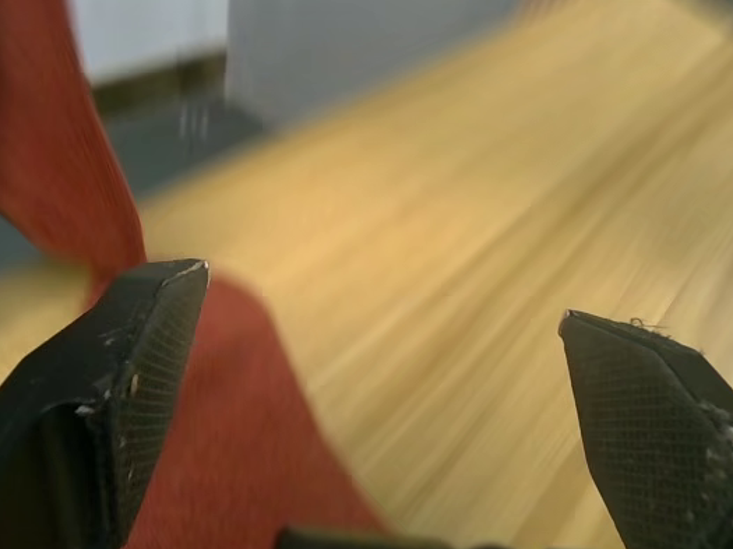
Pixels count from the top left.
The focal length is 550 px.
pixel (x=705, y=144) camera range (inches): 14
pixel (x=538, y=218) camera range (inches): 12
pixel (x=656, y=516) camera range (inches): 3
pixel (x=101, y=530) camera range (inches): 3
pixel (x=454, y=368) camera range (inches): 9
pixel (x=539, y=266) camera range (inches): 11
